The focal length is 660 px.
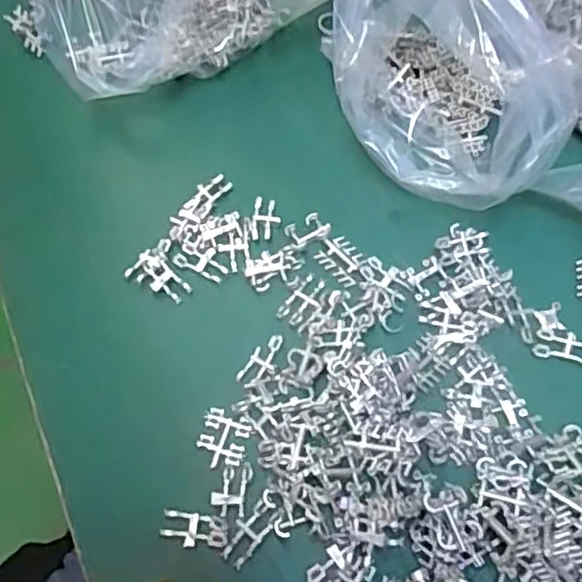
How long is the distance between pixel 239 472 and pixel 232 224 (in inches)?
5.91

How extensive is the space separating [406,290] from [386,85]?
14.9 centimetres

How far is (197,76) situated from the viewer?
1.566 feet

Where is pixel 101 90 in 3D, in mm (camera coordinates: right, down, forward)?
(-122, -130, 431)

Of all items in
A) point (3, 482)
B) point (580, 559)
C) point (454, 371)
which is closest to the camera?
point (580, 559)

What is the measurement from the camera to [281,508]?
33.5 centimetres

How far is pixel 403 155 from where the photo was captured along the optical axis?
1.371 feet

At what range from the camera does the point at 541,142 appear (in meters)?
0.371

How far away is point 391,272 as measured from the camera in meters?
0.393

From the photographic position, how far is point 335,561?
32.3 cm

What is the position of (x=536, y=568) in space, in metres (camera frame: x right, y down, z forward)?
(0.116, 0.131, 0.313)

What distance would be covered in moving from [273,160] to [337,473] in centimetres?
22.7

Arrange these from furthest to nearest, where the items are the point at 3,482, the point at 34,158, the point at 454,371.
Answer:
the point at 3,482, the point at 34,158, the point at 454,371

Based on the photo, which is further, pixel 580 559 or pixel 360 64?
pixel 360 64

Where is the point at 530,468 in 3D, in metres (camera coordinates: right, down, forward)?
(0.120, 0.089, 0.331)

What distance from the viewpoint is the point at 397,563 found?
32.5 centimetres

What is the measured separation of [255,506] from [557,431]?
0.532 feet

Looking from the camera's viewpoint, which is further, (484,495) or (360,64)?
(360,64)

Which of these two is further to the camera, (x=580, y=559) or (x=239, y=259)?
(x=239, y=259)

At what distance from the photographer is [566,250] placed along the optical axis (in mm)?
396

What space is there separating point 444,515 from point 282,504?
0.080 meters

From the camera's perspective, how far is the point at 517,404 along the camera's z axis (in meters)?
0.352

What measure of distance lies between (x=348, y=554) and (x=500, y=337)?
144 millimetres
